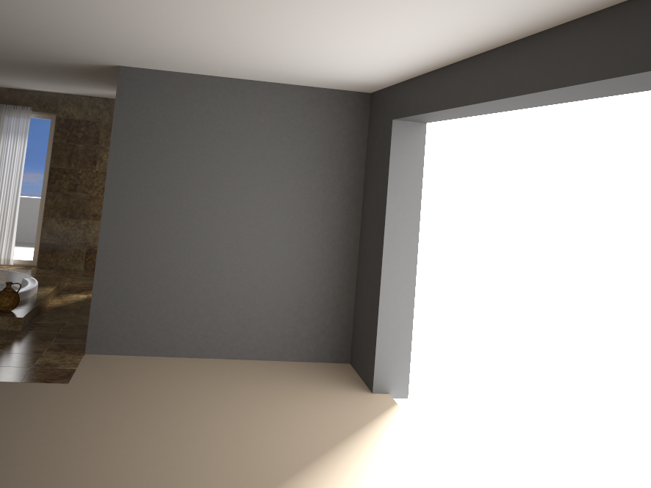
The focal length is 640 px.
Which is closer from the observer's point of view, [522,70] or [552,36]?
[552,36]

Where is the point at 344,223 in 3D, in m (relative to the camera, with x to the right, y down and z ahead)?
(0.17, -0.19, 6.02)

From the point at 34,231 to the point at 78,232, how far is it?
284 cm

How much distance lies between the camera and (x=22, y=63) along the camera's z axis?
5820mm

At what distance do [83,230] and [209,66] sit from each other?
5033 millimetres

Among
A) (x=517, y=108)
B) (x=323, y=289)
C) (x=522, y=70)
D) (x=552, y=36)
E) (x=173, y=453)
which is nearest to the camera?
(x=552, y=36)

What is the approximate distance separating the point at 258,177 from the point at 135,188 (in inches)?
42.8

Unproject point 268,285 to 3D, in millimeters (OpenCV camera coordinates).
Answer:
(-515, 363, 5947)

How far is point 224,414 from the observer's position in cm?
475

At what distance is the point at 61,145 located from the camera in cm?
897

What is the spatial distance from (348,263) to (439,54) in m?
2.70

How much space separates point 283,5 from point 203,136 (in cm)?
295

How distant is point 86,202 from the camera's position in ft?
30.0

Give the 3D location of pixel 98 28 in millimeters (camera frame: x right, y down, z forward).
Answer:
(-1424, -1328, 3764)

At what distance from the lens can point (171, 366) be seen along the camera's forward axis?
18.4 feet

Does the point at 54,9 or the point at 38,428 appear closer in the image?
the point at 54,9

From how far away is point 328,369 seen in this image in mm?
5967

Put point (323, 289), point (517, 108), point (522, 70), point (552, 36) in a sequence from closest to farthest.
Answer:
point (552, 36), point (522, 70), point (517, 108), point (323, 289)

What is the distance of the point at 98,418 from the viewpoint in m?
4.46

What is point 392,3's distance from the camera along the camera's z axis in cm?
266

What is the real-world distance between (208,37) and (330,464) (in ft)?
8.82

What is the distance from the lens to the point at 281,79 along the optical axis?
547 cm

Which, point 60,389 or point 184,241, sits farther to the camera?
point 184,241
